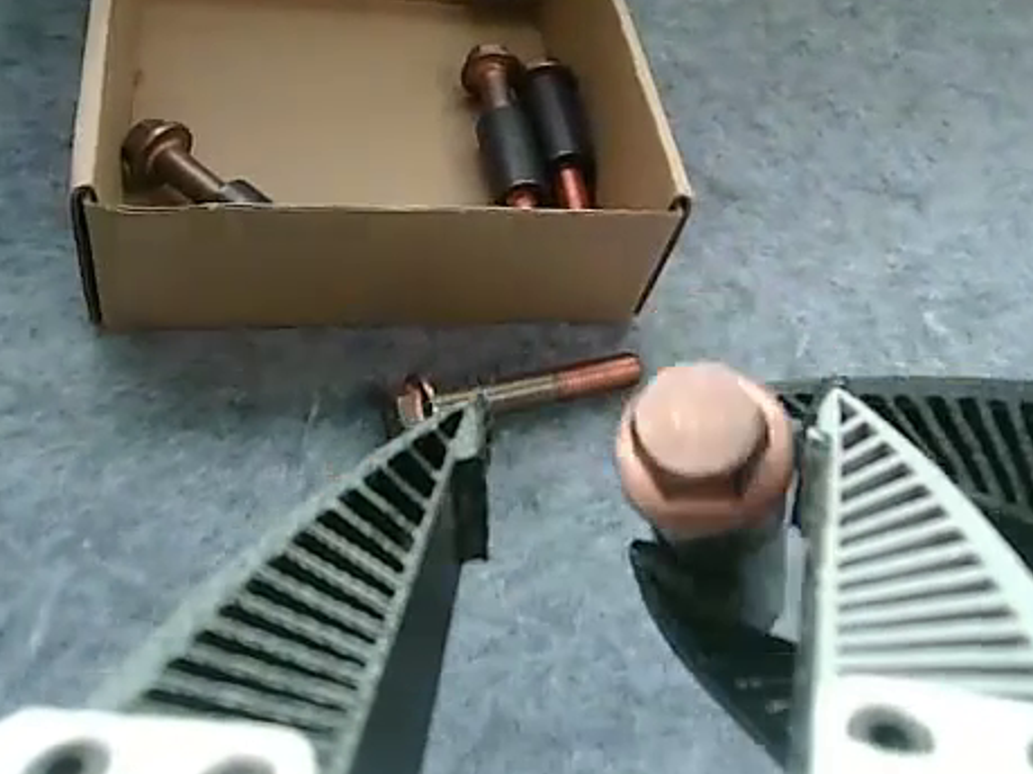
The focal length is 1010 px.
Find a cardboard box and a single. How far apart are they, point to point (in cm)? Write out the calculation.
Cardboard box: at (372, 262), depth ≈ 25.9 cm
Single: at (178, 163), depth ≈ 28.0 cm
Gap in the image plane ≈ 6.3 cm
Depth gap = 28.0 - 25.9 = 2.1 cm
Distance = √(gap in the image plane² + depth gap²) = √(6.3² + 2.1²) = 6.6 cm
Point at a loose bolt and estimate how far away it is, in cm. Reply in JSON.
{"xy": [516, 390], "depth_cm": 27.0}
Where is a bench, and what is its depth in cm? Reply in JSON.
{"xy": [1000, 187], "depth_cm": 39.1}
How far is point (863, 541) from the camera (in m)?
0.099
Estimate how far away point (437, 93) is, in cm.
34.6
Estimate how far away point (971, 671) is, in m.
0.083
